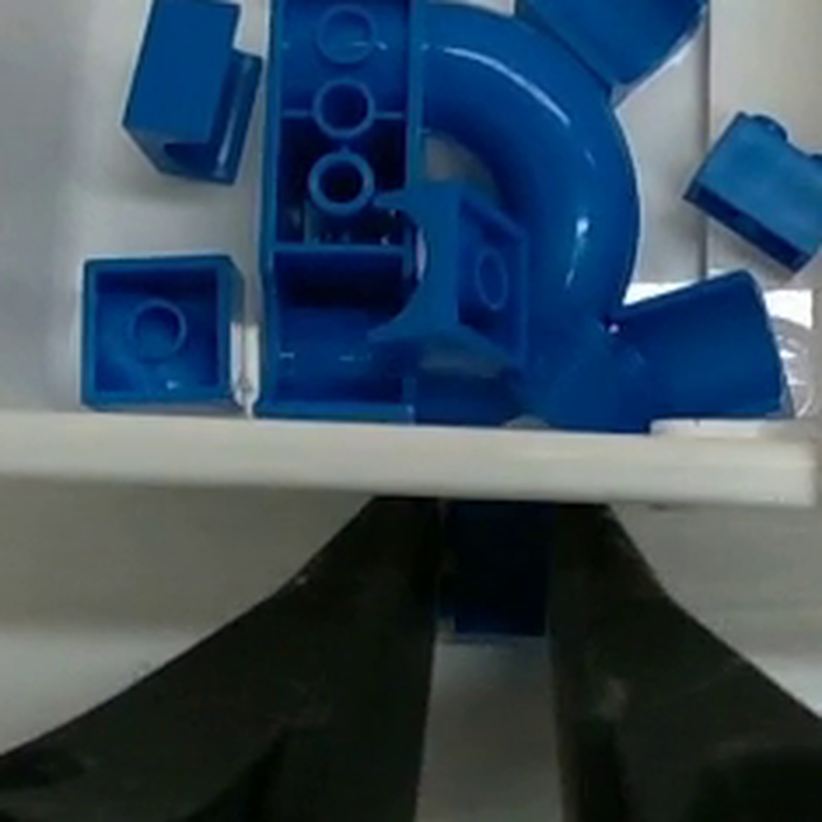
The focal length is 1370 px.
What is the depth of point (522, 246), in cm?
13.6
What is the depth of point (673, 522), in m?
0.152
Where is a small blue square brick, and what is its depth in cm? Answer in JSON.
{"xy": [778, 194], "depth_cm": 14.6}
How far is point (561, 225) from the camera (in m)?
0.142
